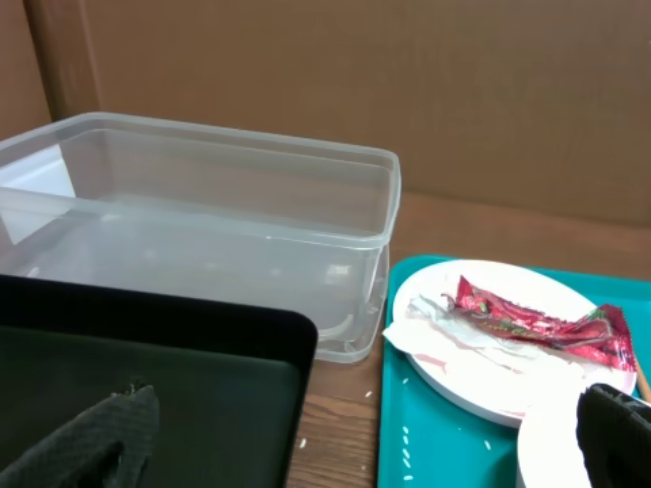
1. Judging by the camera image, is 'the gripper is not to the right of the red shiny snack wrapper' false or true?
true
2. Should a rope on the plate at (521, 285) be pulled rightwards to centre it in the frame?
no
